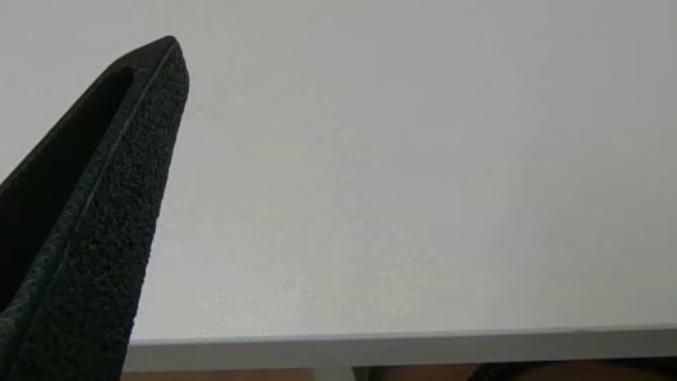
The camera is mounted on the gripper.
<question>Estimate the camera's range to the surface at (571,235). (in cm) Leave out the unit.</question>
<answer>23.7</answer>
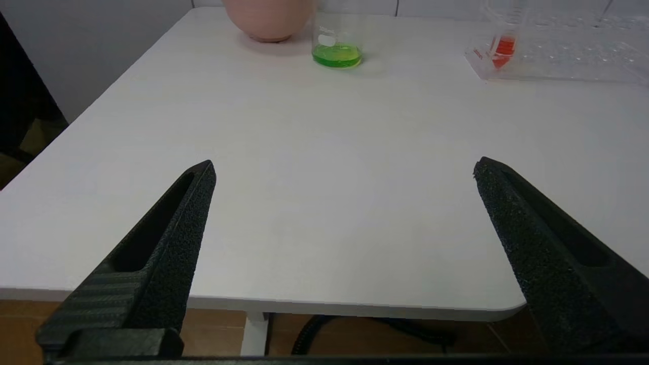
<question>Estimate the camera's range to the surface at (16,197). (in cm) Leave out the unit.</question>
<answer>27.3</answer>
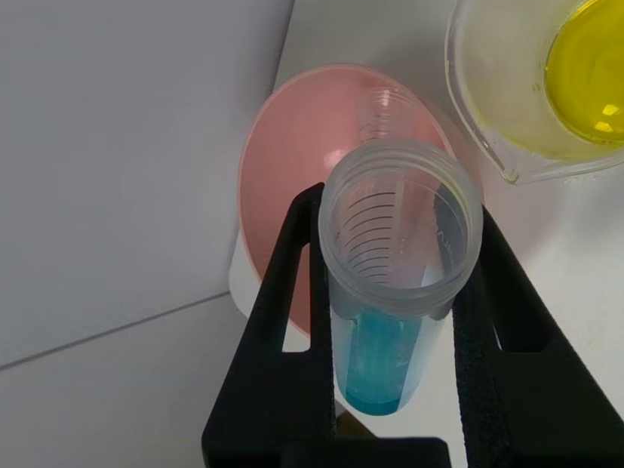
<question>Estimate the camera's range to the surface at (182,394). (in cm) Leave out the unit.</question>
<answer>48.5</answer>
